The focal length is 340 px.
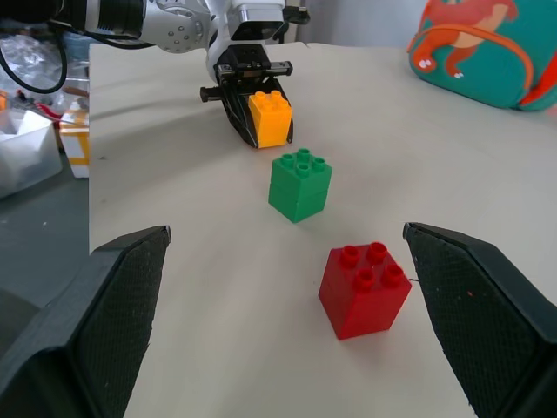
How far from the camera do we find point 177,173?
0.302 meters

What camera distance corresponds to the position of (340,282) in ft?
0.593

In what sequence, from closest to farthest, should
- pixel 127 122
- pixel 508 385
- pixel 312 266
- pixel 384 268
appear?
pixel 508 385
pixel 384 268
pixel 312 266
pixel 127 122

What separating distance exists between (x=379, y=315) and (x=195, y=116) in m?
0.304

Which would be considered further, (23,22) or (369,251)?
(23,22)

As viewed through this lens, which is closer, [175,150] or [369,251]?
[369,251]

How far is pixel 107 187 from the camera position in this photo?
27.8cm

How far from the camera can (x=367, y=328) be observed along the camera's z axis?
186mm

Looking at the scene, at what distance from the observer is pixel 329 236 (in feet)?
0.830

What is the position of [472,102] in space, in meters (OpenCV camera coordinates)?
(0.311, -0.165, 0.532)

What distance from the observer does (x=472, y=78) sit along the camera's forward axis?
53.1 cm

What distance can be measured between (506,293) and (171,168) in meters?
0.284

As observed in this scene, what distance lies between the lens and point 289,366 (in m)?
0.172

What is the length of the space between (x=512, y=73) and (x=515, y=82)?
0.045ft

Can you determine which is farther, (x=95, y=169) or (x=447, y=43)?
(x=447, y=43)

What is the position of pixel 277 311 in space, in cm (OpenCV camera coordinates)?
(0.2, 6.0, 19.7)

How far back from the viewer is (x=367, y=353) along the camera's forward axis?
0.180 metres

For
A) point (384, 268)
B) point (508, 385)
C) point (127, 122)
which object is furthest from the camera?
point (127, 122)

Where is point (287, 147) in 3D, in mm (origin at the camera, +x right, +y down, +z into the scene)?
(14, -62, 353)

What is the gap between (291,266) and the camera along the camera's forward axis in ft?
0.742

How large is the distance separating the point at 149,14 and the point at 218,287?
11.50 inches

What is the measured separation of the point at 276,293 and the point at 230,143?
0.192 metres
